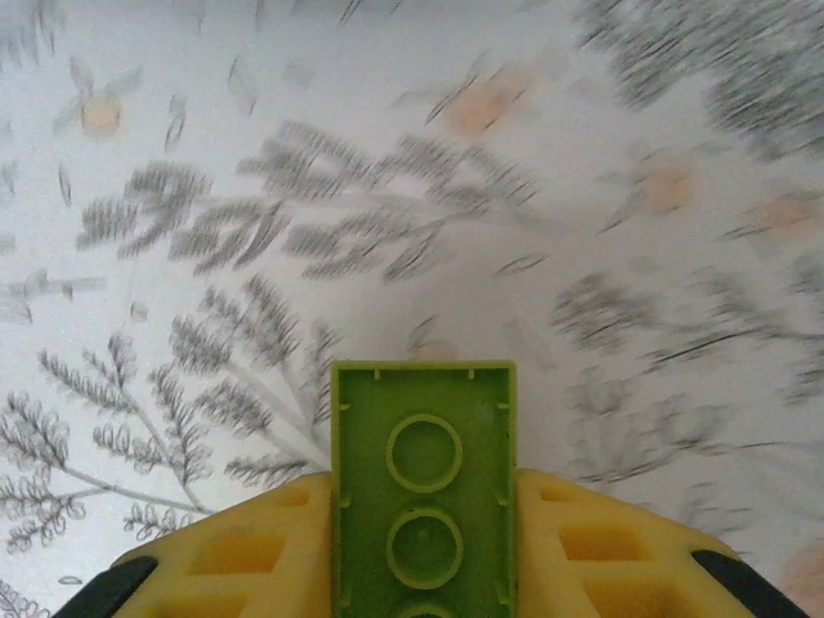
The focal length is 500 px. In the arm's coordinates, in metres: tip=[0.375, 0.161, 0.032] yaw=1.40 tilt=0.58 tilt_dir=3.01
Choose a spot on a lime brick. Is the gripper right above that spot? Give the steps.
Lime brick: pixel (424, 489)
Where the gripper would land: (422, 500)
Error right in the picture ~ 0.000 m
Error up in the picture ~ 0.004 m
Picture right, in the arm's axes = (cos(yaw), sin(yaw)) = (cos(1.40), sin(1.40)) = (0.170, 0.985)
Picture up, in the arm's axes = (-sin(yaw), cos(yaw)) = (-0.985, 0.170)
Move = error right * picture right + error up * picture up = 0.000 * (0.170, 0.985) + 0.004 * (-0.985, 0.170) = (-0.004, 0.001) m
Target = tip + move = (0.375, 0.161) + (-0.004, 0.001) = (0.371, 0.162) m
Distance to move = sqrt((-0.004)**2 + 0.001**2) = 0.004 m
Lined up (within 0.02 m)? 0.004 < 0.02, so yes
